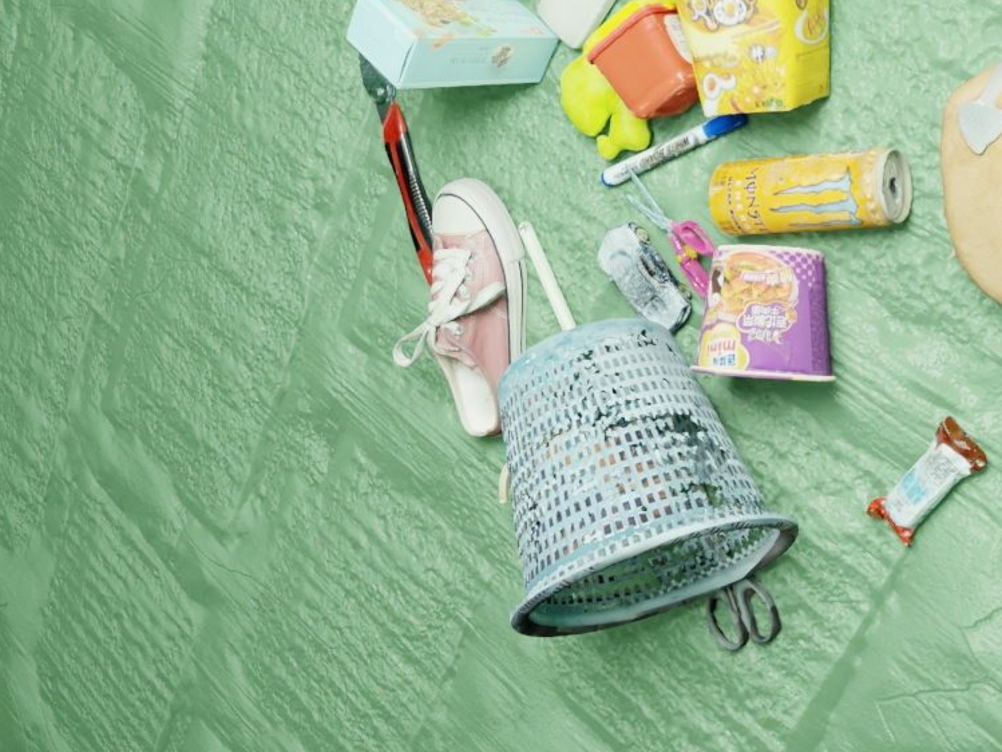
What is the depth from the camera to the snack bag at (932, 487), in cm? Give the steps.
Edges: (971, 438), (892, 529)
True span across the view ≈ 8.9 cm
Span in pixels = √((971 − 892)² + (529 − 438)²) = 121 px
Focal length ≈ 1230 px
Distance = focal length × true span / span in pixels = 1230 × 8.9 / 121 = 90.5 cm
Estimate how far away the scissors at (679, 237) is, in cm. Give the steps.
Edges: (631, 175), (710, 286)
True span across the view ≈ 11.1 cm
Span in pixels = √((710 − 631)² + (286 − 175)²) = 136 px
Distance = focal length × true span / span in pixels = 1230 × 11.1 / 136 = 100.4 cm
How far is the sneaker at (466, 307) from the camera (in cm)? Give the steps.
Edges: (469, 178), (487, 436)
True span across the view ≈ 23.5 cm
Span in pixels = √((487 − 469)² + (436 − 178)²) = 259 px
Distance = focal length × true span / span in pixels = 1230 × 23.5 / 259 = 111.6 cm
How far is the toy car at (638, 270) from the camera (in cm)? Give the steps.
Edges: (611, 229), (676, 331)
True span across the view ≈ 10.2 cm
Span in pixels = √((676 − 611)² + (331 − 229)²) = 121 px
Distance = focal length × true span / span in pixels = 1230 × 10.2 / 121 = 103.7 cm
